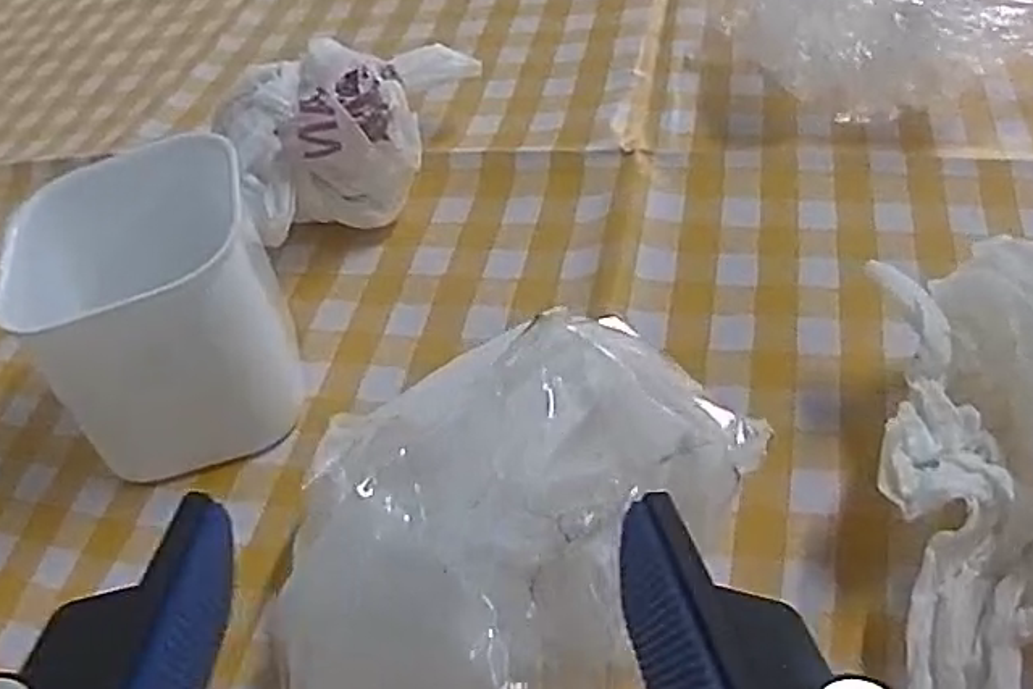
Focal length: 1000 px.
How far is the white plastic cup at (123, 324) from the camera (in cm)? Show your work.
Real size ≈ 5.8 cm
Opposite edges: (27, 356), (274, 275)
Size in pixels = √((274 - 27)² + (356 - 275)²) = 260 px
Depth = focal length · real size / size in pixels = 1000 · 5.8 / 260 = 22.3 cm
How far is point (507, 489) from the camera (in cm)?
15.9
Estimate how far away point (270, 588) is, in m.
0.210
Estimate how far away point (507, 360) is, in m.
0.177
